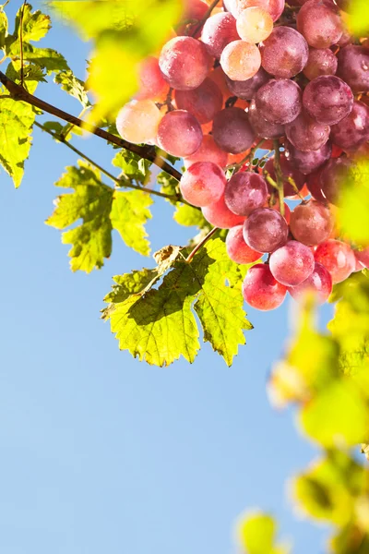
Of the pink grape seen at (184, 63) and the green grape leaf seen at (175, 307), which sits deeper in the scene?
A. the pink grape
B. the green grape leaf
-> B
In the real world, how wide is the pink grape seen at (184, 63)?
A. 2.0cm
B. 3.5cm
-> A
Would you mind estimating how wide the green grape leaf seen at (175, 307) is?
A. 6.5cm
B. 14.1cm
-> A
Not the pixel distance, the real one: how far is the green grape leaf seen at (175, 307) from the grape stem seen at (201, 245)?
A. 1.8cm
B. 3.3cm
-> B
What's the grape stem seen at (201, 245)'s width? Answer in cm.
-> 0.2cm
